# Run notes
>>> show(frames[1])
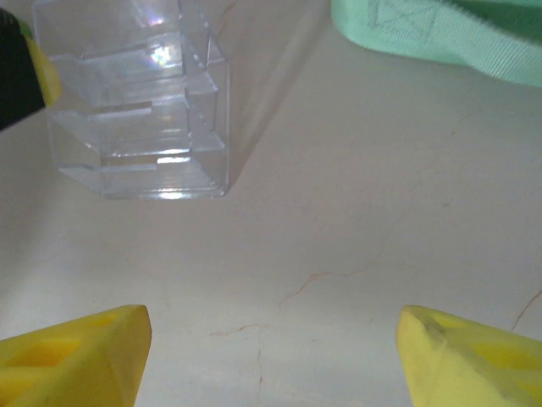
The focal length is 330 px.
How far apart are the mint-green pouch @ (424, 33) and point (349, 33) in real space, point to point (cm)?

approx 4.8 cm

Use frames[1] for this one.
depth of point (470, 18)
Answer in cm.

Around 13.3 cm.

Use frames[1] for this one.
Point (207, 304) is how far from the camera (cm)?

The camera is 22.5 cm from point (207, 304).

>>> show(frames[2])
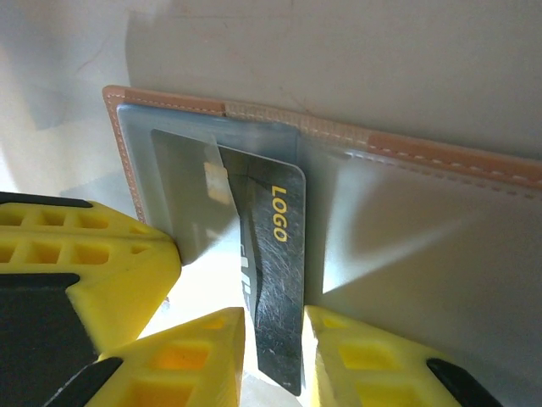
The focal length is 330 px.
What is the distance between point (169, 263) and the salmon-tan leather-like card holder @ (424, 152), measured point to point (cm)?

Around 8.9 cm.

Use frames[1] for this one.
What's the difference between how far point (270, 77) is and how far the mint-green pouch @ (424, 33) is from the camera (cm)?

5.8 cm farther.

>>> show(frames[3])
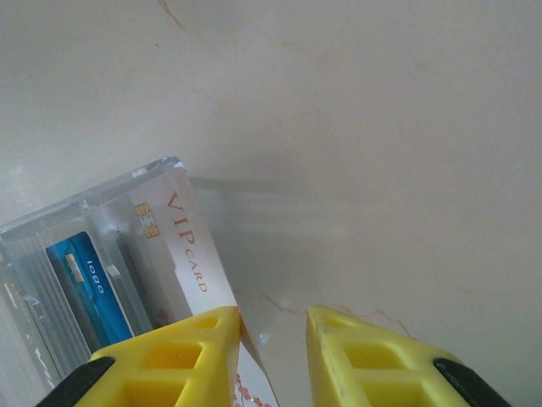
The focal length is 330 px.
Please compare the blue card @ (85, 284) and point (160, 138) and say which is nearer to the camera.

Should be the blue card @ (85, 284).

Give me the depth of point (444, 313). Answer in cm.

That's 16.1 cm.

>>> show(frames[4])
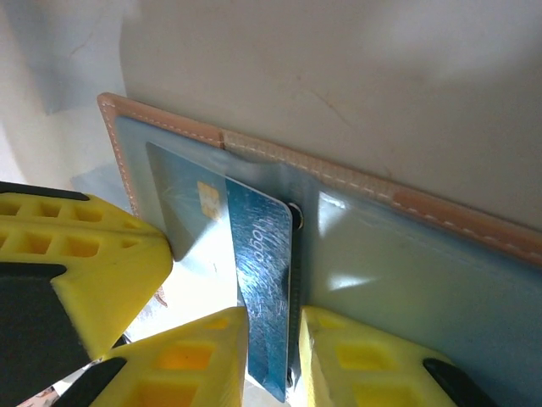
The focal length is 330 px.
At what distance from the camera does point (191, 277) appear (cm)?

About 12.5 cm.

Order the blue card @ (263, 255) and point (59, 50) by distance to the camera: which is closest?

The blue card @ (263, 255) is closest.

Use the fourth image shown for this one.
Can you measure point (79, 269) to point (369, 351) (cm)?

Around 7.9 cm.

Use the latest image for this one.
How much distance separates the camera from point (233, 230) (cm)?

Depth: 9.1 cm.

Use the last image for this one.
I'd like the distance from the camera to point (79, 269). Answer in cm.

9.3 cm.

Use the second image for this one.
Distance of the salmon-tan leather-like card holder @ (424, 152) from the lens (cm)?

Its depth is about 6.2 cm.

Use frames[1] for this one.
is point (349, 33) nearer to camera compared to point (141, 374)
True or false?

False

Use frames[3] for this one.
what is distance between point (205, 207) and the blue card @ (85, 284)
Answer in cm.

They're about 5.9 cm apart.

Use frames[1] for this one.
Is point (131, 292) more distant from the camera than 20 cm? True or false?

True

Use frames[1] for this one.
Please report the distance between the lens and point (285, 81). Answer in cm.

Looks like 21.7 cm.

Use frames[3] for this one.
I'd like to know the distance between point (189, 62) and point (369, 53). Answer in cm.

Just about 8.1 cm.

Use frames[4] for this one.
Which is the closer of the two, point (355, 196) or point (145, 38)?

Pretty sure it's point (355, 196).

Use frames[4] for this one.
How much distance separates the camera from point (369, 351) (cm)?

Roughly 7.1 cm from the viewpoint.

